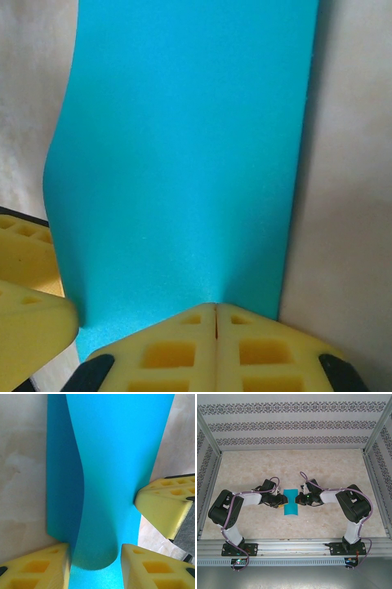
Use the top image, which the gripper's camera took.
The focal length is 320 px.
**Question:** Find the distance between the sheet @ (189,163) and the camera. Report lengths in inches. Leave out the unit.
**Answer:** 3.5

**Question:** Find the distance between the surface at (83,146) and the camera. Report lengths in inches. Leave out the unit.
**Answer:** 5.0

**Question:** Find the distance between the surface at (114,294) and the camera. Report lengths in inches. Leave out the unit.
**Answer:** 5.0

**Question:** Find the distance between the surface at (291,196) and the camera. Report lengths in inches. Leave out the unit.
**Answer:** 2.7

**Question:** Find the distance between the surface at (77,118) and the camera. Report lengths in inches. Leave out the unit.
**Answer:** 5.0

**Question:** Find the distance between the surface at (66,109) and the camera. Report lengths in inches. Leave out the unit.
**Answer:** 5.1

